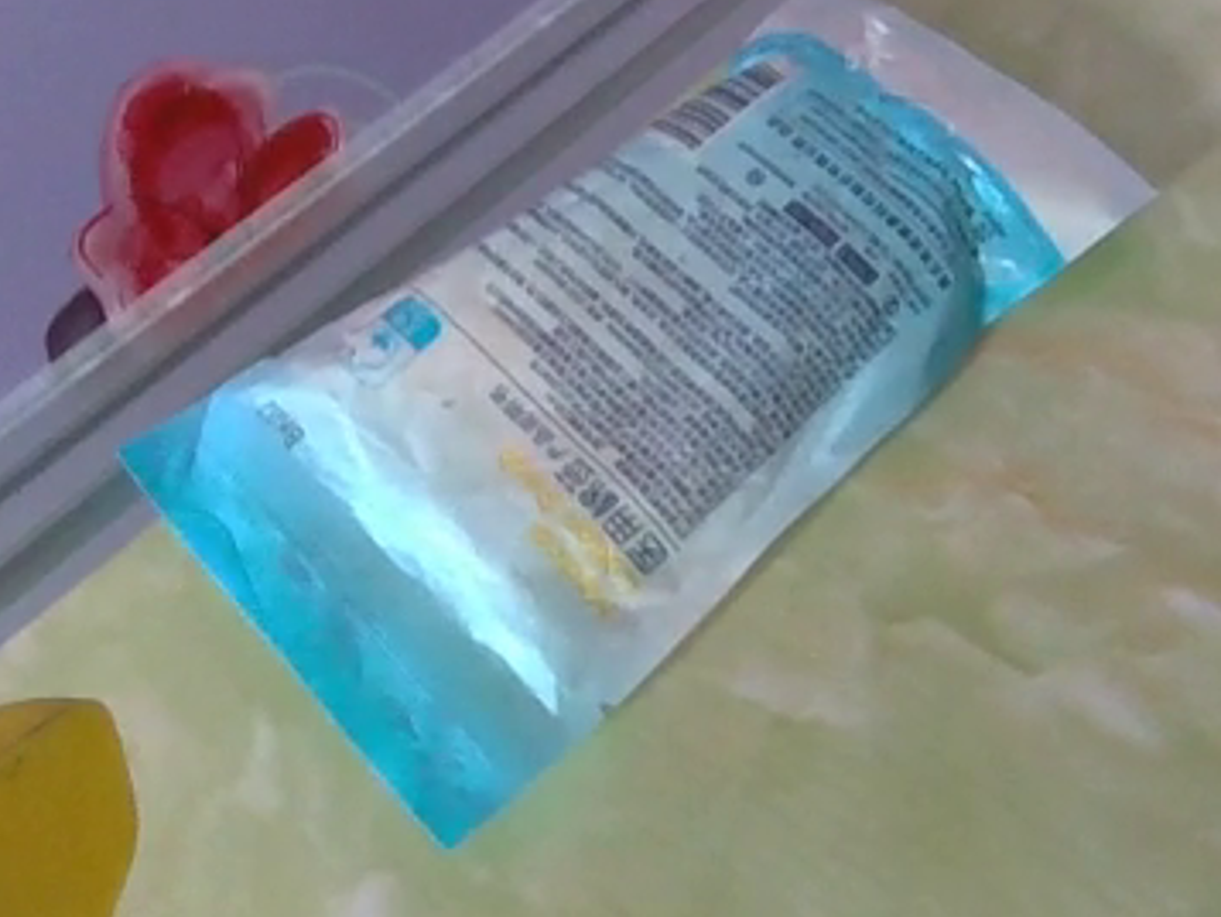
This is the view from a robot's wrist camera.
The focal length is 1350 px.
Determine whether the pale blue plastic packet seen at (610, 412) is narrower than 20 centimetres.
Yes
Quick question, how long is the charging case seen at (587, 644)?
I can't find the charging case in this picture.
